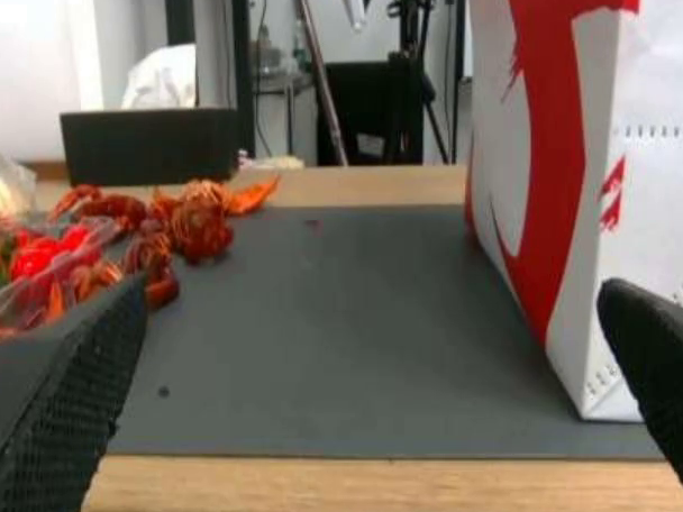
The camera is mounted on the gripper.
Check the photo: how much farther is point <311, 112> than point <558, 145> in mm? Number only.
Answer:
2327
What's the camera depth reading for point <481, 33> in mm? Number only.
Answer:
346
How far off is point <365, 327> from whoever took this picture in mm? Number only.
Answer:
338
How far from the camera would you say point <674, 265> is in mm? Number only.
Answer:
230
